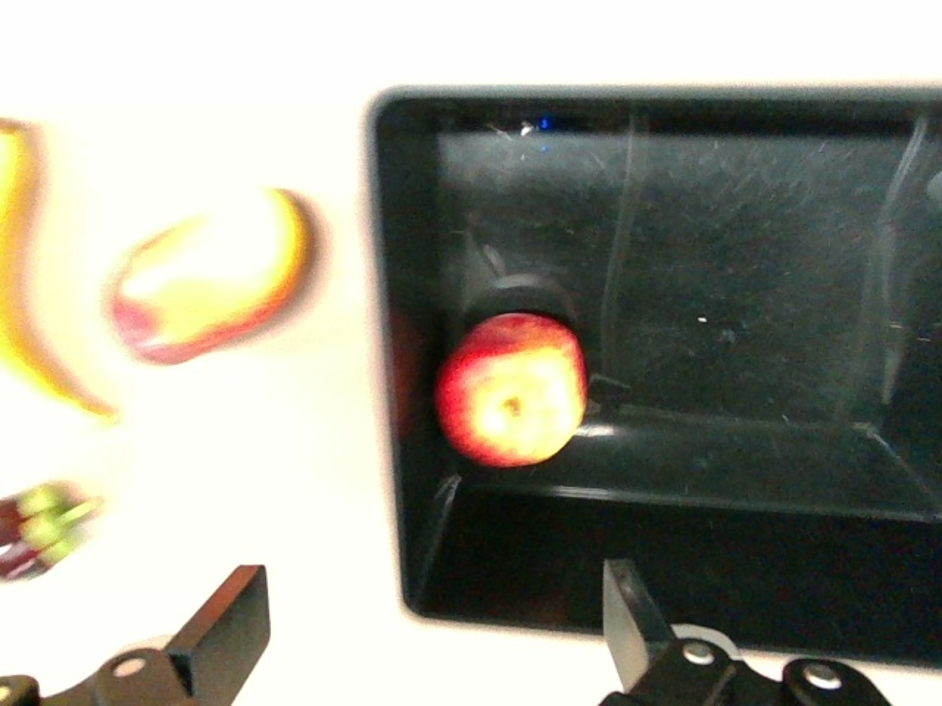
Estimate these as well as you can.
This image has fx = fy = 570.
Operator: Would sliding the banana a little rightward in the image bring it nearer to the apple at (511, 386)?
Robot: yes
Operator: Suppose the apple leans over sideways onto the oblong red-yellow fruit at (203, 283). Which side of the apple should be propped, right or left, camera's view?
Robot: left
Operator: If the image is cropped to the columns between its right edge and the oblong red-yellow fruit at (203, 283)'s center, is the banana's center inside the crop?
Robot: no
